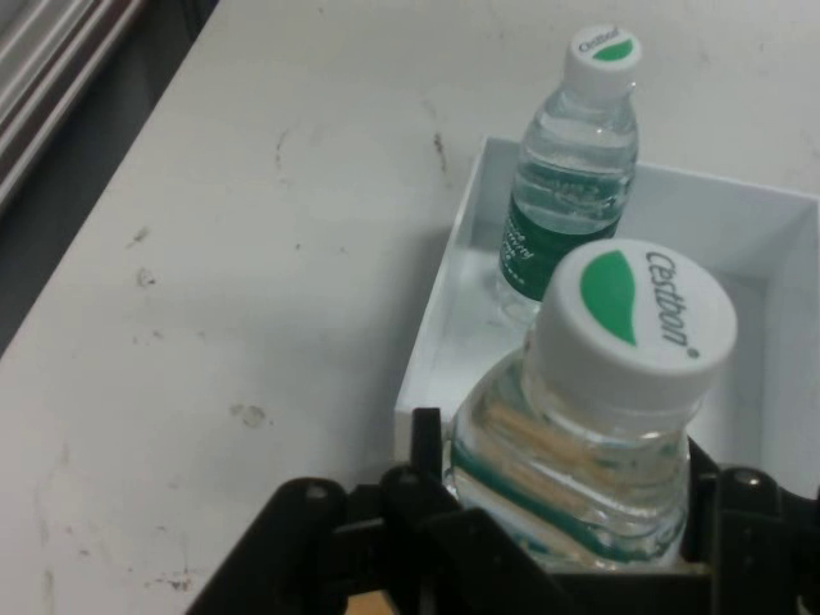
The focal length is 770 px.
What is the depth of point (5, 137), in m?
0.606
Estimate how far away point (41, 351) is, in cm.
45.5
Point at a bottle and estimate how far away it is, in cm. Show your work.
Position in the image: (579, 146)
Edge pixels: (517, 165), (629, 186)
Size in pixels = sqrt((629 - 517)^2 + (186 - 165)^2) = 114 px
Physical size: about 5.5 cm
Depth = focal length * physical size / size in pixels = 770 * 5.5 / 114 = 37.1 cm
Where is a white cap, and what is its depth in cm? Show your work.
Position in the image: (605, 54)
Edge pixels: (566, 53), (634, 70)
Size in pixels = sqrt((634 - 566)^2 + (70 - 53)^2) = 70 px
Physical size: about 2.9 cm
Depth = focal length * physical size / size in pixels = 770 * 2.9 / 70 = 31.9 cm
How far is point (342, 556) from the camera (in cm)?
12.6
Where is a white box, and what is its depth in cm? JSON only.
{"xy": [752, 233], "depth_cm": 45.9}
